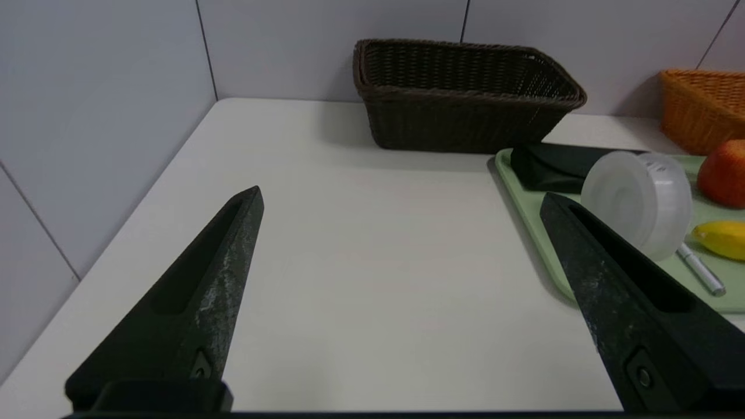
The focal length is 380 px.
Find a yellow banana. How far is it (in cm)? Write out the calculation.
Location: (720, 234)
Edge pixels: (718, 221), (718, 254)
Span in the image = 254 - 221 = 33 px
Actual span ≈ 3.3 cm
Distance = focal length · actual span / span in the image = 380 · 3.3 / 33 = 38.0 cm
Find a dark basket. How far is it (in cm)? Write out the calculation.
Location: (461, 98)
Edge pixels: (358, 91), (582, 105)
Span in the image = √((582 - 358)² + (105 - 91)²) = 224 px
Actual span ≈ 27.1 cm
Distance = focal length · actual span / span in the image = 380 · 27.1 / 224 = 46.0 cm
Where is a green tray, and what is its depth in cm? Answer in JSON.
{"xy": [728, 268], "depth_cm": 37.7}
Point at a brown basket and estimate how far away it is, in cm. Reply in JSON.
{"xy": [712, 121], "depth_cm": 51.8}
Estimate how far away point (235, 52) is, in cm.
59.5
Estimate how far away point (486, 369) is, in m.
0.282
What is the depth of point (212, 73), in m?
0.618
